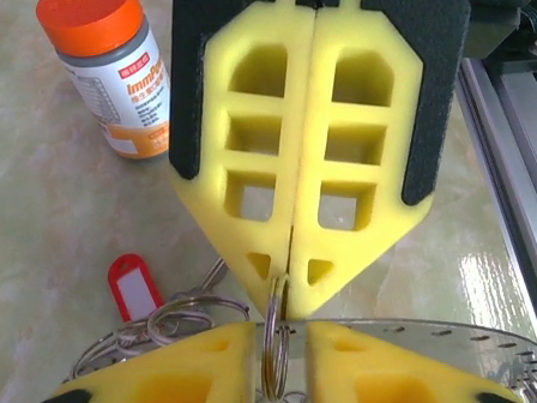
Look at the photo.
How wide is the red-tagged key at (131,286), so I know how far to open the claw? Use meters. ~0.023 m.
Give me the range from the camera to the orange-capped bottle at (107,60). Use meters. ~0.245 m.
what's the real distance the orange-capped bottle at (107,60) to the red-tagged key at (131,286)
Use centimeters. ~12.1 cm.
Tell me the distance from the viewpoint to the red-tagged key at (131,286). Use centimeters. ~25.6 cm.
